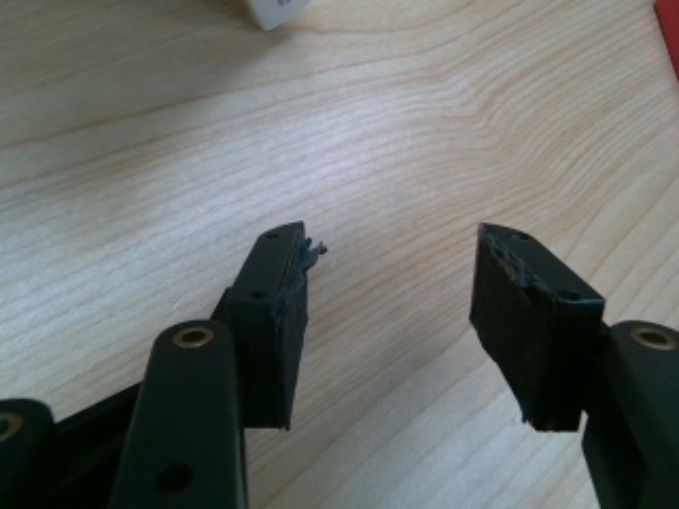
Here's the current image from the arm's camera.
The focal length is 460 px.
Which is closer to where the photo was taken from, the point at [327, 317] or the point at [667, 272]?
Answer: the point at [327, 317]
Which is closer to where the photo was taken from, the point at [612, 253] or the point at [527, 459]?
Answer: the point at [527, 459]
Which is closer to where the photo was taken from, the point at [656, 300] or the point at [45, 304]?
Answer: the point at [45, 304]
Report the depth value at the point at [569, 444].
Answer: approximately 5.0 inches
